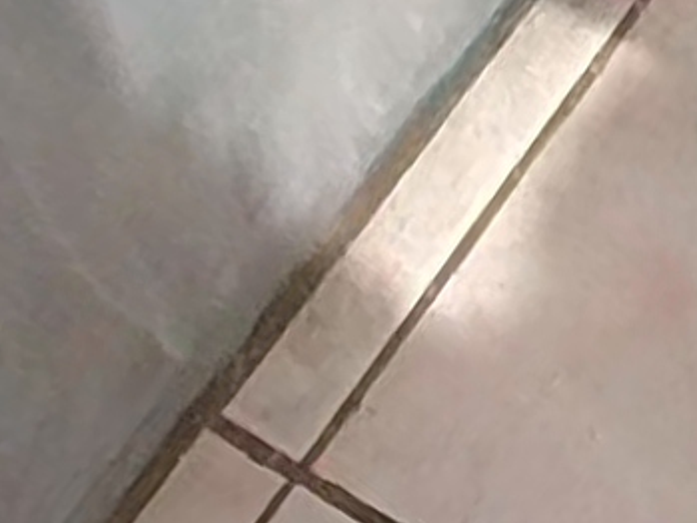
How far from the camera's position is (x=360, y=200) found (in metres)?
0.568

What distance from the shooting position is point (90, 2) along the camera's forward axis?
0.356 m

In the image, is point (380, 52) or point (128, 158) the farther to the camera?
point (380, 52)

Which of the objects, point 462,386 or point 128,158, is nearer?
point 128,158

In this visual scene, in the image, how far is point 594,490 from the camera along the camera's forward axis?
0.508 meters

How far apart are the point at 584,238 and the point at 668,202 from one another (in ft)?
0.133

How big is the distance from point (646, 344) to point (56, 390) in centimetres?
23.2

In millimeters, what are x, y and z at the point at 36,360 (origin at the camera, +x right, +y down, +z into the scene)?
(-94, 31, 424)

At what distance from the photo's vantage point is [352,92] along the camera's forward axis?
525 millimetres

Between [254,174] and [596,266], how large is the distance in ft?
0.507

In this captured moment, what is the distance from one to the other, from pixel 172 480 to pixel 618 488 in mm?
175

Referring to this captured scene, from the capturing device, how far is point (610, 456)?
1.687 feet

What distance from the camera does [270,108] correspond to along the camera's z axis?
470 mm

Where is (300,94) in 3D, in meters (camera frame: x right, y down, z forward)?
(-0.016, -0.059, 0.487)

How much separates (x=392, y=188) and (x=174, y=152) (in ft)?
0.530

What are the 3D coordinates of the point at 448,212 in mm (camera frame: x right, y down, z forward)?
(43, -21, 574)

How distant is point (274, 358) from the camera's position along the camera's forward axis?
0.547 metres

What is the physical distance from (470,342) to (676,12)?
7.23 inches

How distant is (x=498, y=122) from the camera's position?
585 mm

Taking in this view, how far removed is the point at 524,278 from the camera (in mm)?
554

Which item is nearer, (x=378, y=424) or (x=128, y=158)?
(x=128, y=158)
